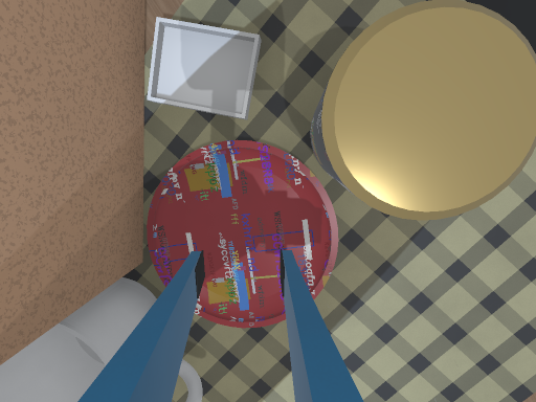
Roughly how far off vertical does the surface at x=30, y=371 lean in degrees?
4 degrees.

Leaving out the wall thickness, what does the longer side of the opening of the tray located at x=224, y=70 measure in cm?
6 cm.

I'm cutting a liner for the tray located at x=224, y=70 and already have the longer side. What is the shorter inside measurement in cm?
5 cm.

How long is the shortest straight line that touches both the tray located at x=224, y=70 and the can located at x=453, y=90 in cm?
4 cm.

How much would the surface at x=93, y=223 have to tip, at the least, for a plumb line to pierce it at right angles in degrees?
90 degrees.

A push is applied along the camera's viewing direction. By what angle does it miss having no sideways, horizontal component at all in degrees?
11 degrees.

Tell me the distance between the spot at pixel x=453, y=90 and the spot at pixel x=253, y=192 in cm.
14 cm.

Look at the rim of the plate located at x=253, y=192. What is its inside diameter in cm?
13 cm.

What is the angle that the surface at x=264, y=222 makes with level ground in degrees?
0 degrees.

